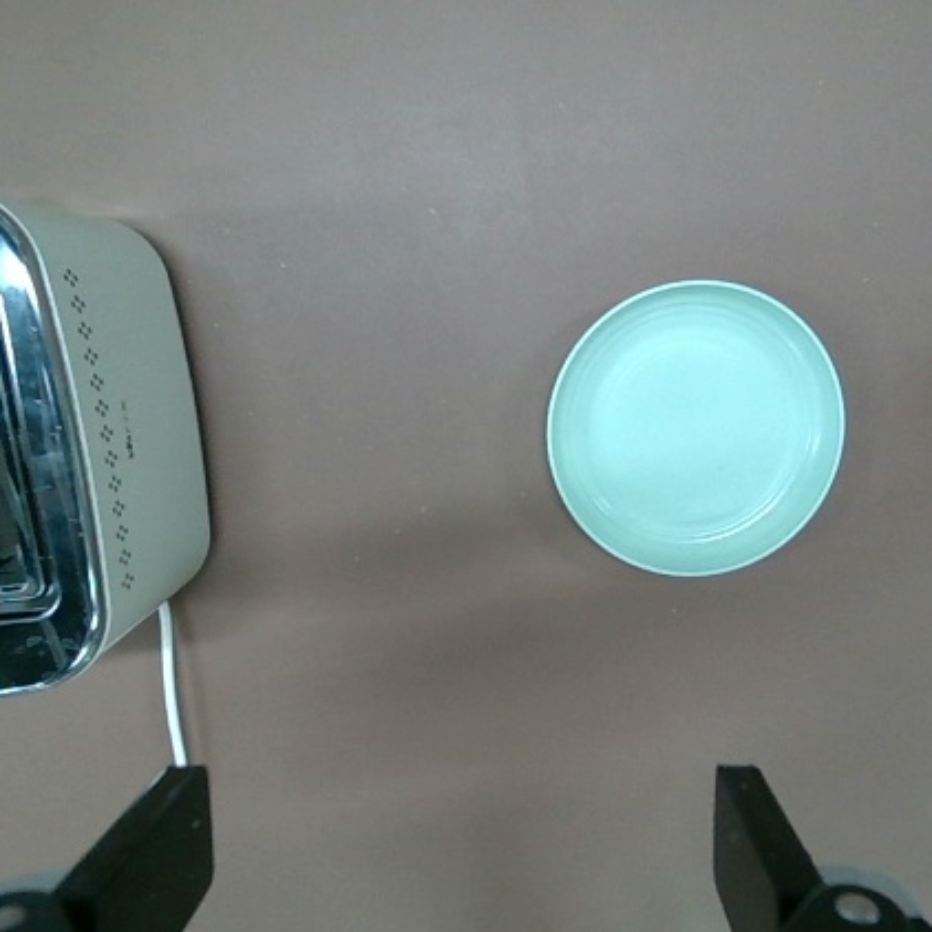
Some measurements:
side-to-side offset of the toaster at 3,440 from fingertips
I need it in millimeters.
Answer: That's 234 mm left.
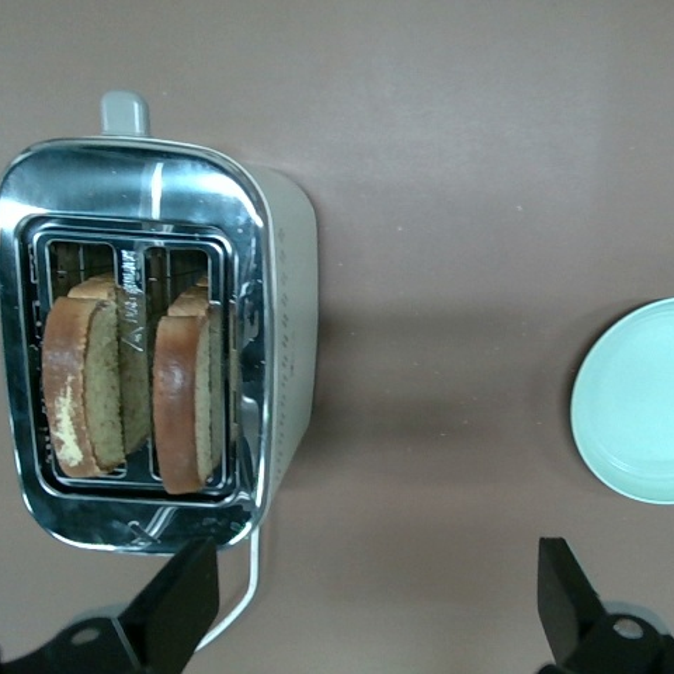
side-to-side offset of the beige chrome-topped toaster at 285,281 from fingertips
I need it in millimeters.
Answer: That's 72 mm left.
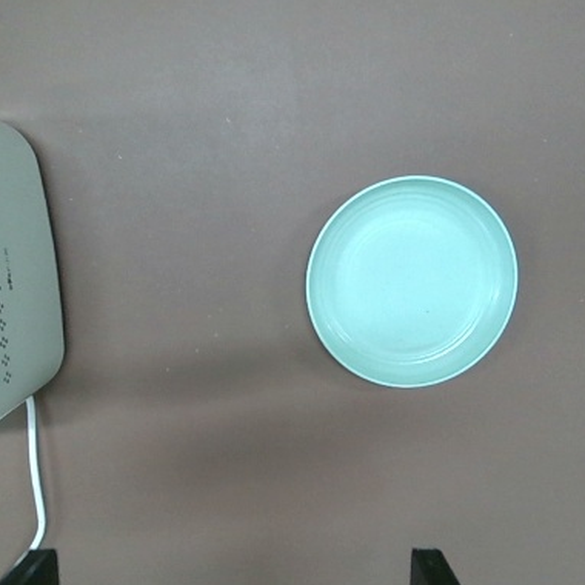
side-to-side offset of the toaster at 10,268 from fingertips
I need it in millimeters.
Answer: That's 191 mm left.
